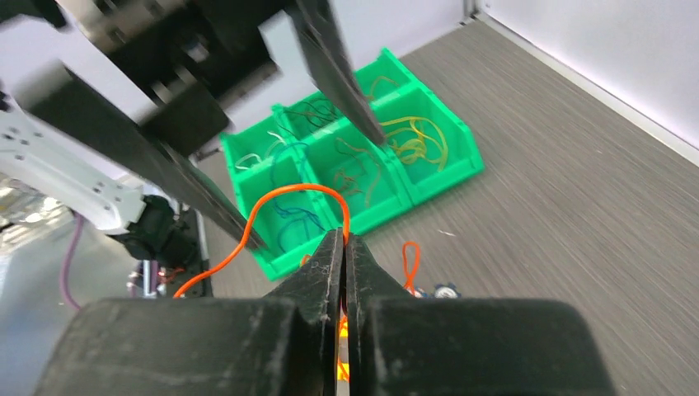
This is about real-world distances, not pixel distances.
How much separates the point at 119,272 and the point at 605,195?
82.3 cm

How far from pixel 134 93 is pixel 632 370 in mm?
907

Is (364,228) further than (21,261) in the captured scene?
No

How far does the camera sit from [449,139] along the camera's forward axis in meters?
0.579

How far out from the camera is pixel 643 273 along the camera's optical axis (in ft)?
1.376

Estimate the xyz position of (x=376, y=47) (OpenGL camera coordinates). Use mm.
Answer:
(58, 355, -833)

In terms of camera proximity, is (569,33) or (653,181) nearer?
(653,181)

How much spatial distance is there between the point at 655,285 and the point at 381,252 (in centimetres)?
33.5

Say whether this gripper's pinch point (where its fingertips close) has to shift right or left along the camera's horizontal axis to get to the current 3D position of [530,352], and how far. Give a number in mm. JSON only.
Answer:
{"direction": "right", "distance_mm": 19}

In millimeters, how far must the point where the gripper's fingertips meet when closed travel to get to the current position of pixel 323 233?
437

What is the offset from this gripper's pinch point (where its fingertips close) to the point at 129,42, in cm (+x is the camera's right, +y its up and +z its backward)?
(-9.3, 8.5, -0.3)

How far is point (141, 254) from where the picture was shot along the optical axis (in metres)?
0.556

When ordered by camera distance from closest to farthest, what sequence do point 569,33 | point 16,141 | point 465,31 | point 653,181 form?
point 16,141, point 653,181, point 569,33, point 465,31

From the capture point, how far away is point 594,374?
0.031 metres

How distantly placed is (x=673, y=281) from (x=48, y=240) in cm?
112.2

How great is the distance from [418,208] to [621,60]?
0.384 meters

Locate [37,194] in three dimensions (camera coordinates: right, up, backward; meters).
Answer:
(-0.739, 0.011, -0.830)

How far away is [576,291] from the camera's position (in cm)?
43.0

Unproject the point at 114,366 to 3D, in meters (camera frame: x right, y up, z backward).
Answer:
(-0.021, -0.015, -0.031)

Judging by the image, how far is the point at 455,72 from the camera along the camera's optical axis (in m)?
0.709

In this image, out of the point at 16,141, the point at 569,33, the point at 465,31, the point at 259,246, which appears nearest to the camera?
the point at 259,246

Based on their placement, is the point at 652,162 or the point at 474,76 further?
the point at 474,76

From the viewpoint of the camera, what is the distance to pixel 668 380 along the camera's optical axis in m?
0.361

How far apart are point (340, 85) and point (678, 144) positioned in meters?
0.551

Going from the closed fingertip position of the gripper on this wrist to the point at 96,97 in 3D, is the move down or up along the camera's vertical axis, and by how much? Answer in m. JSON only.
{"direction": "up", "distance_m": 0.057}

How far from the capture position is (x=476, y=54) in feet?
2.373

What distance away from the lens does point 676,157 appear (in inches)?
19.07
